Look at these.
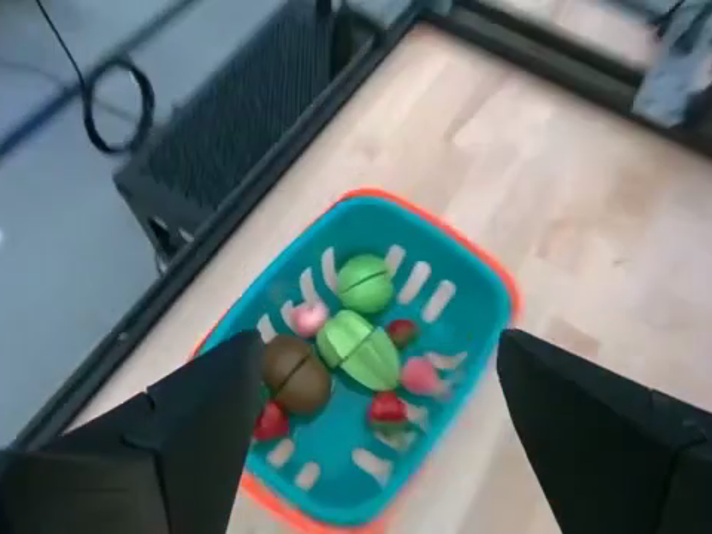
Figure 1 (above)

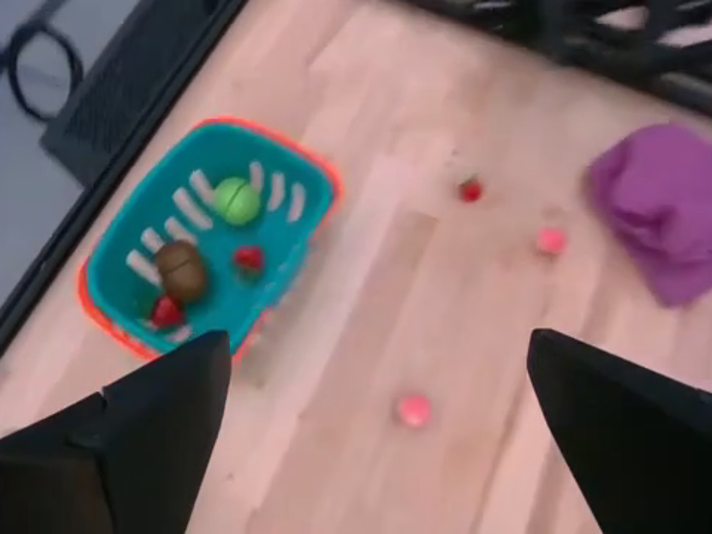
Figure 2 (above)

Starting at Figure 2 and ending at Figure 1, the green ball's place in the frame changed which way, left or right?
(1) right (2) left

(1) right

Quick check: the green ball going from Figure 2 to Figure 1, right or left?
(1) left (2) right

(2) right

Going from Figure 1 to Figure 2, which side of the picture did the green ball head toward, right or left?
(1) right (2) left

(2) left

